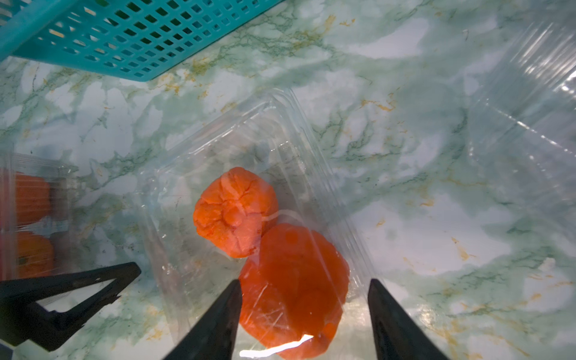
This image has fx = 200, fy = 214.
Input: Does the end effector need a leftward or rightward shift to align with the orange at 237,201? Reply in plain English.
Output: From the hand's current position, the orange at 237,201 is to the left.
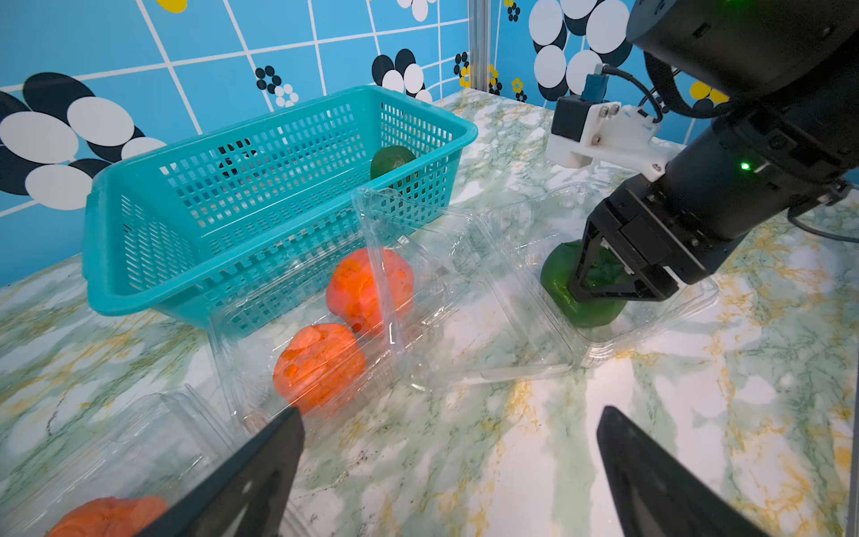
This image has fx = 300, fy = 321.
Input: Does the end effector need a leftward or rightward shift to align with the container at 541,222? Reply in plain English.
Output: From the hand's current position, the container at 541,222 is to the right.
